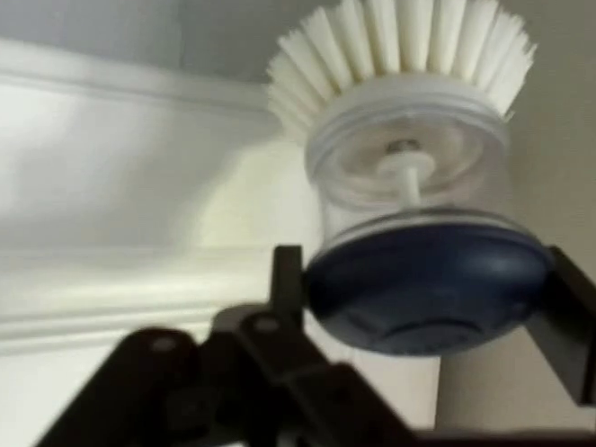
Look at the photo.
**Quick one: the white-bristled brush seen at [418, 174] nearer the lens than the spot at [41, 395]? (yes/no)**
yes

